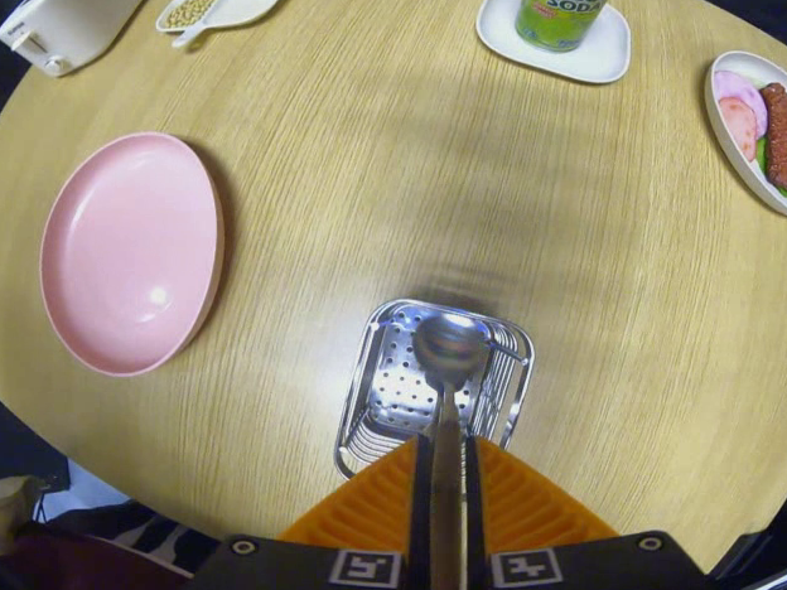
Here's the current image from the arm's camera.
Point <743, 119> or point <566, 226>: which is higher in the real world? point <743, 119>
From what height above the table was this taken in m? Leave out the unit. 0.273
